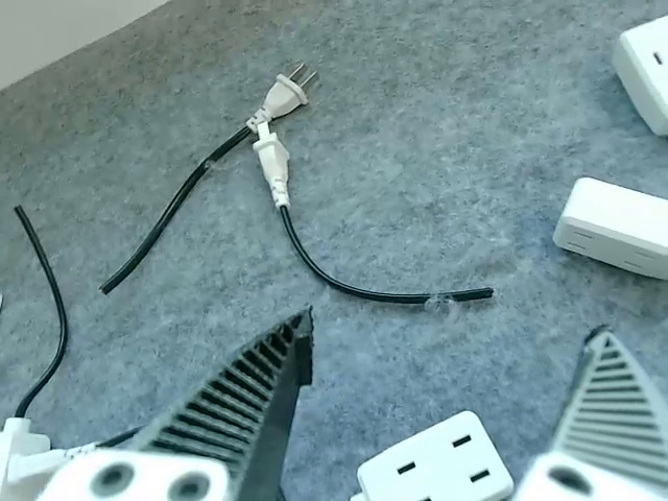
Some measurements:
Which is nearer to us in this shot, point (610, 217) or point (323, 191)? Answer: Point (610, 217).
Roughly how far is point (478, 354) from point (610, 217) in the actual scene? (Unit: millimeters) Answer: 72 mm.
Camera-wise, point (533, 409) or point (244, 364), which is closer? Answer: Point (244, 364).
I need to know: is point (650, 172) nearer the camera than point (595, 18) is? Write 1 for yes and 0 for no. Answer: 1
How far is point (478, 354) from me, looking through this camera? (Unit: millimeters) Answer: 196 mm.
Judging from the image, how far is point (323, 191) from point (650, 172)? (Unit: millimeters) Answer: 151 mm.
